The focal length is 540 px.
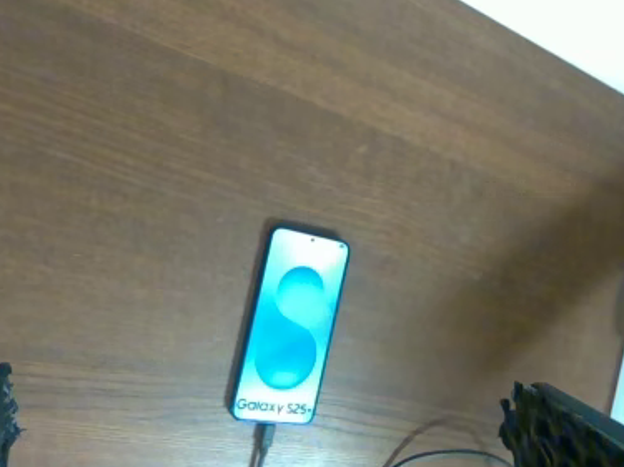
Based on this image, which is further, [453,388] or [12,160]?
[453,388]

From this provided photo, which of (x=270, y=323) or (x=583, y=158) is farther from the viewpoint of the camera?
(x=583, y=158)

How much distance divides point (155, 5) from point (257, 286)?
0.229 meters

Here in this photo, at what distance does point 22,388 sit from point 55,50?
23.3cm

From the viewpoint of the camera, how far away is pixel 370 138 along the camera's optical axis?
48.4cm

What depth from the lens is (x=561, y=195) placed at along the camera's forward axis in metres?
0.610

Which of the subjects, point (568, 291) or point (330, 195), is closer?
point (330, 195)

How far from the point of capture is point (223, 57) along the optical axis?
413mm

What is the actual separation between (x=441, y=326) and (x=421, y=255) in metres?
0.075

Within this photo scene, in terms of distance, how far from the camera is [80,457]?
37.9cm

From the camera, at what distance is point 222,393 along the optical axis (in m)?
0.429

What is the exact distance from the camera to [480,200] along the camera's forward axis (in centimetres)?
55.2

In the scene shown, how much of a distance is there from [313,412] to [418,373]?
0.119 metres

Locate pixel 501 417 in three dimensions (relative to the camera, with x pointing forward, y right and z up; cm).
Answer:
(58.4, 19.7, -19.3)

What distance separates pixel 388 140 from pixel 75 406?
33.6 cm

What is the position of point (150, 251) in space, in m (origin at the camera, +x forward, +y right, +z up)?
(0.395, -0.120, -0.014)

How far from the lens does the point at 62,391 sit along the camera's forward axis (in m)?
0.371

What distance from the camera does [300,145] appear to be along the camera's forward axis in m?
0.451

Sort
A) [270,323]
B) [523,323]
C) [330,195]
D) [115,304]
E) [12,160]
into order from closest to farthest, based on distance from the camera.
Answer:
[12,160], [115,304], [270,323], [330,195], [523,323]

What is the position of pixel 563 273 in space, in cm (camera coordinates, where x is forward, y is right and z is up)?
(61.8, 27.6, -4.4)

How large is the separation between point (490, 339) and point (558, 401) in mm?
505

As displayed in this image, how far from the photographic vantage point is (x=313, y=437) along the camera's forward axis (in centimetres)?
47.4

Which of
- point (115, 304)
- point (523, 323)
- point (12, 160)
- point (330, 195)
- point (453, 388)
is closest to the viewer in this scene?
point (12, 160)
